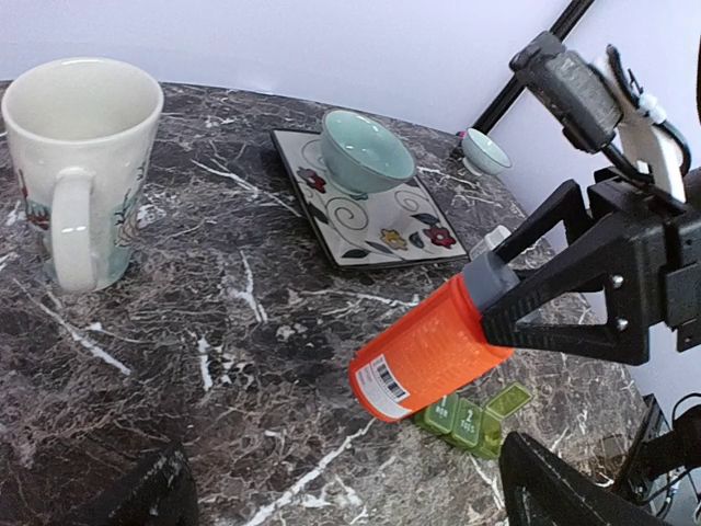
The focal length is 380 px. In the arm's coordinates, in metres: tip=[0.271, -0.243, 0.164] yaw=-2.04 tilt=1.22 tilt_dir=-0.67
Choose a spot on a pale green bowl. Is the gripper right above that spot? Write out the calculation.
Pale green bowl: pixel (364, 172)
Where the gripper would land: (233, 505)
Gap right in the image ≈ 0.065 m
Gap up in the image ≈ 0.295 m
Image right, in the arm's axes = (cos(yaw), sin(yaw)) = (cos(-2.04), sin(-2.04)) = (-0.452, -0.892)
Image up, in the arm's axes = (-sin(yaw), cos(yaw)) = (0.892, -0.452)
Move = gap right × image right + gap up × image up = 0.065 × (-0.452, -0.892) + 0.295 × (0.892, -0.452) = (0.234, -0.191) m
Target = tip + move = (0.271, -0.243) + (0.234, -0.191) = (0.505, -0.434) m
Length of the move = √(0.234² + (-0.191)²) = 0.302 m
Lined up (within 0.02 m)? 0.302 ≥ 0.02, so no
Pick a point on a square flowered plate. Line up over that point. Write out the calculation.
Square flowered plate: pixel (395, 227)
Where the gripper would land: (233, 505)
Gap right in the image ≈ 0.137 m
Gap up in the image ≈ 0.304 m
Image right, in the arm's axes = (cos(yaw), sin(yaw)) = (cos(-2.04), sin(-2.04)) = (-0.452, -0.892)
Image up, in the arm's axes = (-sin(yaw), cos(yaw)) = (0.892, -0.452)
Move = gap right × image right + gap up × image up = 0.137 × (-0.452, -0.892) + 0.304 × (0.892, -0.452) = (0.209, -0.260) m
Target = tip + move = (0.271, -0.243) + (0.209, -0.260) = (0.480, -0.503) m
Length of the move = √(0.209² + (-0.260)²) = 0.334 m
Already lined up (within 0.02 m)? 0.334 ≥ 0.02, so no
